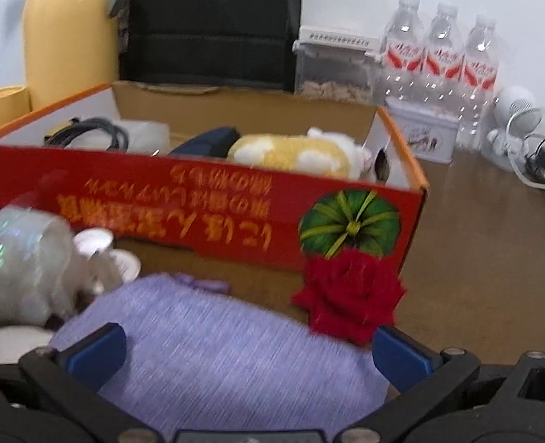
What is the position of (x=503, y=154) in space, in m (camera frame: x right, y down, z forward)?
(0.372, -0.111, 0.521)

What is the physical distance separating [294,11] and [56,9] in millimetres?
319

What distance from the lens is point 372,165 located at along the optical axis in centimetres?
34.6

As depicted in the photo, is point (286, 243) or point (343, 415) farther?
point (286, 243)

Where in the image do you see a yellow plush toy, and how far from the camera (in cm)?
[291,155], 28.1 cm

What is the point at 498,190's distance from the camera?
0.417 metres

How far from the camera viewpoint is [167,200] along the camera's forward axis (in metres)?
0.224

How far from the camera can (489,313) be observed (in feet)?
0.717

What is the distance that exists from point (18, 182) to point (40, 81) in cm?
25.6

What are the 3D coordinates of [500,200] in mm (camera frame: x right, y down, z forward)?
(272, -28, 394)

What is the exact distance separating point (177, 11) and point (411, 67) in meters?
0.351

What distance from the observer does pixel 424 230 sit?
12.12 inches

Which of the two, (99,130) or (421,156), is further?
(421,156)

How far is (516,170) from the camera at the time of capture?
0.465 m

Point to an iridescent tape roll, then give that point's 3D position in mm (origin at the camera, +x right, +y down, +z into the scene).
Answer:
[28, 262], at (-110, 18, 145)

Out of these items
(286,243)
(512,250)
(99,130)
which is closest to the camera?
(286,243)

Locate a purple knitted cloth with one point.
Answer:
[219, 354]

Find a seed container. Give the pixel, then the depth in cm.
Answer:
(332,69), 45.9 cm

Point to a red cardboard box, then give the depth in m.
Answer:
(199, 216), 0.226 m

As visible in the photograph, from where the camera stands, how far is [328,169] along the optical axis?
0.272 m

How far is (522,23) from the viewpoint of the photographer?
0.458 meters

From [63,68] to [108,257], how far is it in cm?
34.0
